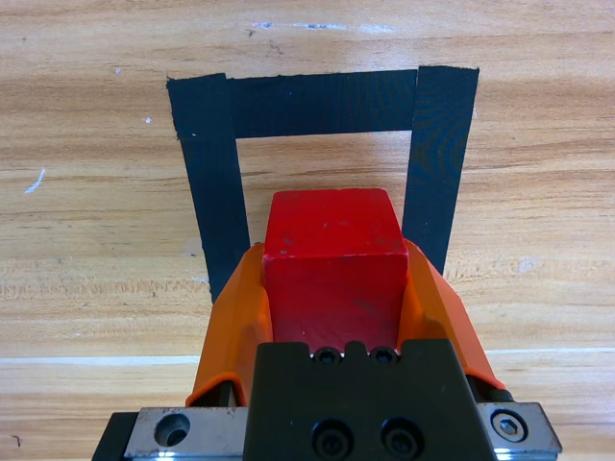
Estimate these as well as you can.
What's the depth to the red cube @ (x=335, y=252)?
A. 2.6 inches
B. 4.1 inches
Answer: B. 4.1 inches
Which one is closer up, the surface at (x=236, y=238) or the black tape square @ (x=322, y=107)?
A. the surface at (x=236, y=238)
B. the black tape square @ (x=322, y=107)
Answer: B. the black tape square @ (x=322, y=107)
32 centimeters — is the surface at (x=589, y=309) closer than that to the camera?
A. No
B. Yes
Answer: B. Yes
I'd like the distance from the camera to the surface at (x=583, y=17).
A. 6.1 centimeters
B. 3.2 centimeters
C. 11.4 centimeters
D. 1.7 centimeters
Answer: C. 11.4 centimeters
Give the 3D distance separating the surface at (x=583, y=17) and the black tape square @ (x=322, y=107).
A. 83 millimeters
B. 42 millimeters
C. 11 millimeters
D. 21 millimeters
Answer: A. 83 millimeters
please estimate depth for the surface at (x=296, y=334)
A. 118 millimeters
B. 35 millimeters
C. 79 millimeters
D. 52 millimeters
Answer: A. 118 millimeters
